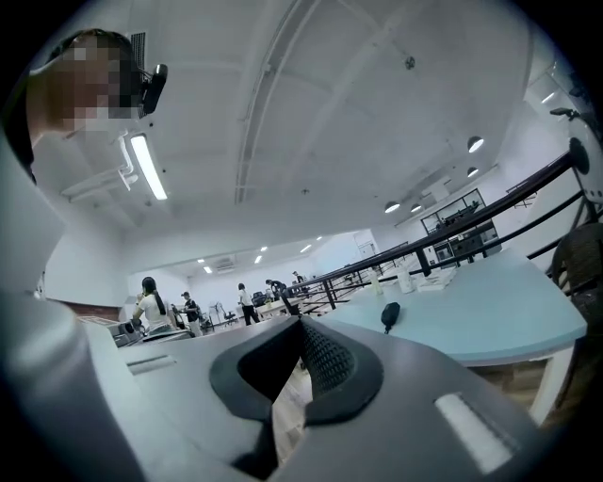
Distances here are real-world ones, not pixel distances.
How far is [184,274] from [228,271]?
2.07 metres

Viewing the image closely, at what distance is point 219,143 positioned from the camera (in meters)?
1.94

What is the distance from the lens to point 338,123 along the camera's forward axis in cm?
237.5

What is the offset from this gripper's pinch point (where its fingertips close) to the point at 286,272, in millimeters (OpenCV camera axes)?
(-636, 1171, 6118)

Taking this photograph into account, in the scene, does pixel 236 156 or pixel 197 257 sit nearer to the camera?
pixel 236 156

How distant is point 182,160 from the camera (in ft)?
6.24

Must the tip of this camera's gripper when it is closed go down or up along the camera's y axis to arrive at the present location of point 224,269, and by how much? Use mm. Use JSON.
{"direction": "down", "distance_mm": 1043}

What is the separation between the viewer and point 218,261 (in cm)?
573.0

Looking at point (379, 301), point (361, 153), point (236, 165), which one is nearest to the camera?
point (379, 301)

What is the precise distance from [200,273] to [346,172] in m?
6.95

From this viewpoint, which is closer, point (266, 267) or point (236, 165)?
point (236, 165)

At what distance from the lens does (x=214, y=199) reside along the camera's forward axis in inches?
122.30

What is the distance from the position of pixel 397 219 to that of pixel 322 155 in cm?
517.9

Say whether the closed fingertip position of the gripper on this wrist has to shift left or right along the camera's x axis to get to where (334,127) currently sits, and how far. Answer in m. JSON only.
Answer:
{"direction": "right", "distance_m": 0.685}

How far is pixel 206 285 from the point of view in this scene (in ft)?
18.07

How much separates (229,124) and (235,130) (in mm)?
132

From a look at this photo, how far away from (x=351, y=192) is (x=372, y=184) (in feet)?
2.85

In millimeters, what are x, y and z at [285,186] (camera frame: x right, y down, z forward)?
(-436, -1636, 3837)

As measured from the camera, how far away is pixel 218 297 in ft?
18.36

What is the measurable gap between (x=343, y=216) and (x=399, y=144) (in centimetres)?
293.0

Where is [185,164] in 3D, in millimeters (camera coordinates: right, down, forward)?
(-2148, -1494, 1997)

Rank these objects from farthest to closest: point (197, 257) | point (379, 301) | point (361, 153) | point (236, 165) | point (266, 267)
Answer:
point (266, 267)
point (361, 153)
point (197, 257)
point (236, 165)
point (379, 301)

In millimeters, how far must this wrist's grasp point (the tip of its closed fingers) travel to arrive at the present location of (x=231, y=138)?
2784

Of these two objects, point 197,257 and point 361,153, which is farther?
point 361,153

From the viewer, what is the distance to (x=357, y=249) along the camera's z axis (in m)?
5.09

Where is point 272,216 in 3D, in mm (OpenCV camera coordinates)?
(-787, -793, 3832)

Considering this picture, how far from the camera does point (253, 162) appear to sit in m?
2.75
